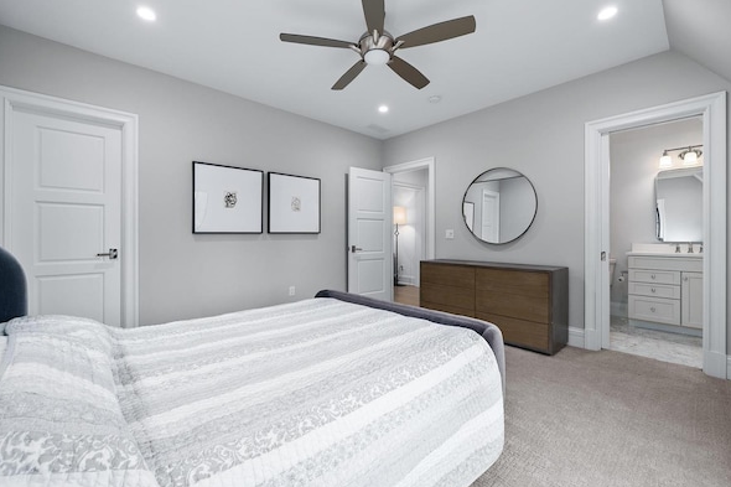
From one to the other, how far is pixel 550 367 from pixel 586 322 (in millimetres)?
771

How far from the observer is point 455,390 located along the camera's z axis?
130 cm

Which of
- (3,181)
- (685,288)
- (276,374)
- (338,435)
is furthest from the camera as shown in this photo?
(685,288)

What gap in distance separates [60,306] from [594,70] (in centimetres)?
516

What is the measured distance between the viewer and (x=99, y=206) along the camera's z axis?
2916 millimetres

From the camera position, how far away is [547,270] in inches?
120

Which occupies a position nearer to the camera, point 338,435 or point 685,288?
point 338,435

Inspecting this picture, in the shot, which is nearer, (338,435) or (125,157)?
(338,435)

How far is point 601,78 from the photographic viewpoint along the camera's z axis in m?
3.06

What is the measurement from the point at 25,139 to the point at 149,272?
4.46 ft

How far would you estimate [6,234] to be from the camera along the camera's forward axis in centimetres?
253

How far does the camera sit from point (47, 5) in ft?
7.42

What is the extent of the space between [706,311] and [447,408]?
2796 millimetres

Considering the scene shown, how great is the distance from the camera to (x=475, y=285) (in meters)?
3.52

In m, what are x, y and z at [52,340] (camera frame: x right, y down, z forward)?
(-1.04, 0.32, 1.13)

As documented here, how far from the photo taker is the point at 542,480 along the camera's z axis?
151cm

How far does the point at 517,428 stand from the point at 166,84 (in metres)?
4.04

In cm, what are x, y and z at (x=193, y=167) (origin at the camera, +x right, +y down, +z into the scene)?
(-174, -77, 337)

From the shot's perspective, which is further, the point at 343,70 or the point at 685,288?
the point at 685,288

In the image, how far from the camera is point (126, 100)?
3.00m

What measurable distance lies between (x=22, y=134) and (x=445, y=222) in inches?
166

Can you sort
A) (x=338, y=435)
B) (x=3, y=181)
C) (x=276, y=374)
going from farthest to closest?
(x=3, y=181) > (x=276, y=374) > (x=338, y=435)

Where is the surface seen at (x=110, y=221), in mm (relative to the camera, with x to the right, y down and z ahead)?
(-2256, -200, 2966)
